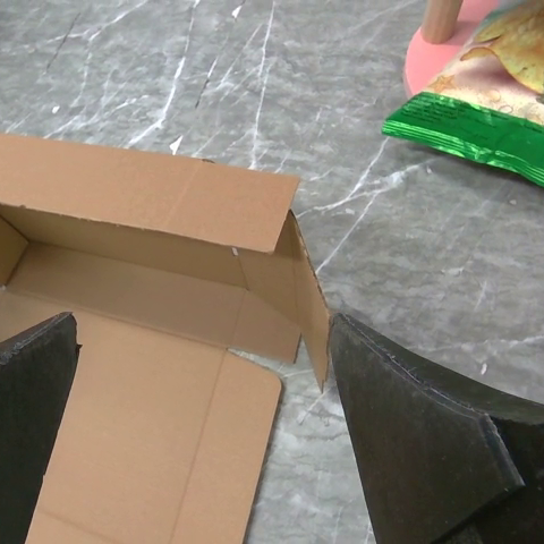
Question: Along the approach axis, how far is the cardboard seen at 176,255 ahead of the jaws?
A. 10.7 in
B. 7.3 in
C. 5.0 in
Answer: B

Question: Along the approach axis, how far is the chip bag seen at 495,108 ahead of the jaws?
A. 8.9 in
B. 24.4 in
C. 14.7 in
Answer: A

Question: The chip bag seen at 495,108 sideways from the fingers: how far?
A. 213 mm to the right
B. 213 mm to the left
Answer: A

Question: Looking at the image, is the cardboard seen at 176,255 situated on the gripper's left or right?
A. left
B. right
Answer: A

